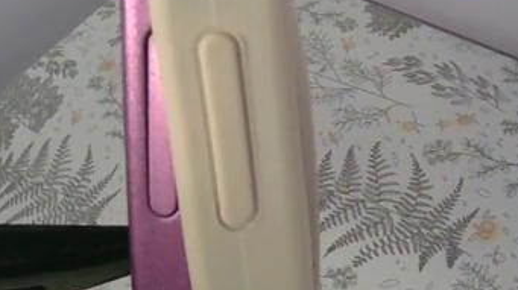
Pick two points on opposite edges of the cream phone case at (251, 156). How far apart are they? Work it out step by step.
Real size ≈ 1.3 cm
Edges: (174, 162), (312, 153)
Apparent size = √((312 - 174)² + (162 - 153)²) = 138 px
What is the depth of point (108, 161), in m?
0.563
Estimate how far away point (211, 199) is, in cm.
5.9
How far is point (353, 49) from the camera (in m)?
0.565
